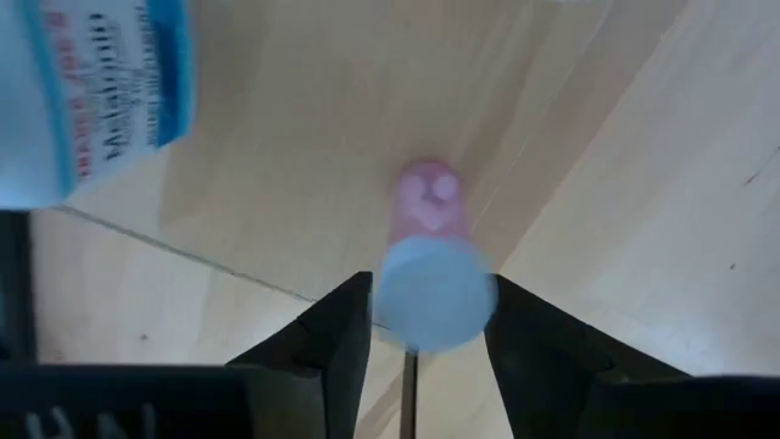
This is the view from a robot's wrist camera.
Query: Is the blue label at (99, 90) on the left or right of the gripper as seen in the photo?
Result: Left for the blue label at (99, 90).
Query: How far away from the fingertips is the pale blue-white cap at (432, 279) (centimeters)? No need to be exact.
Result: The fingertips are 2 centimeters from the pale blue-white cap at (432, 279).
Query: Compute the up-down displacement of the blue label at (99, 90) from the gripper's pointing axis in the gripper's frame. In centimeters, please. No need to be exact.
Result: 5 centimeters up in the wrist view.
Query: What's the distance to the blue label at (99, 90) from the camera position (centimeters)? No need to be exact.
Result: 9 centimeters.
